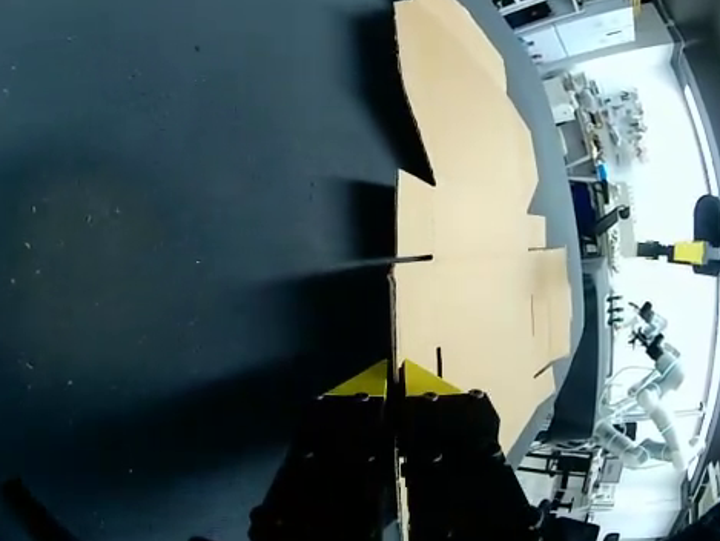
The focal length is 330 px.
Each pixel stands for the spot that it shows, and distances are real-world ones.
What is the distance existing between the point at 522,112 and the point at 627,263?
456.6 centimetres

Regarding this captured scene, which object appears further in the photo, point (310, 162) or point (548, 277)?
point (548, 277)

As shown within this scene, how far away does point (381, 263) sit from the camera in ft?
0.472

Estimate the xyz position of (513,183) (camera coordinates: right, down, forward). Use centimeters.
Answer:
(13.3, -7.5, 25.4)

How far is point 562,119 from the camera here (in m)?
3.023

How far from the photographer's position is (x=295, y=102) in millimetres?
116

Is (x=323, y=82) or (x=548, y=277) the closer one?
(x=323, y=82)

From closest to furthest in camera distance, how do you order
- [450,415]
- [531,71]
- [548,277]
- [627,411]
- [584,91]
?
1. [450,415]
2. [548,277]
3. [531,71]
4. [627,411]
5. [584,91]

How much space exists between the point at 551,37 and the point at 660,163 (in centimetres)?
236.1

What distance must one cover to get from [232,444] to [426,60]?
0.722ft

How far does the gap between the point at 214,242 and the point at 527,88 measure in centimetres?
57.3

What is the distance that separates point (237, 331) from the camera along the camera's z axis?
0.096 metres

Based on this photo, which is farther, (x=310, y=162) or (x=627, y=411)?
(x=627, y=411)

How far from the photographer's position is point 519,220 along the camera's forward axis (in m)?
0.259

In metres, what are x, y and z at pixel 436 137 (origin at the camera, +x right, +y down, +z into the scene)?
(0.043, -0.076, 0.171)

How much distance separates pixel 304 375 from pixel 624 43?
503.5cm

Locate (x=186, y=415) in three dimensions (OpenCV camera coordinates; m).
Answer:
(-0.053, 0.044, 0.080)

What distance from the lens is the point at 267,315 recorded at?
104mm

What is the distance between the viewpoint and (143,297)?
0.076 m

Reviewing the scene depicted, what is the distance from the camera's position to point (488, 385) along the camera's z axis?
20.1 cm

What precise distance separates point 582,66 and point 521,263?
471.0cm

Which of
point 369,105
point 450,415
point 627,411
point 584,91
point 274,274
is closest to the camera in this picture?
point 450,415

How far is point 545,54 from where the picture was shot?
290.0 cm
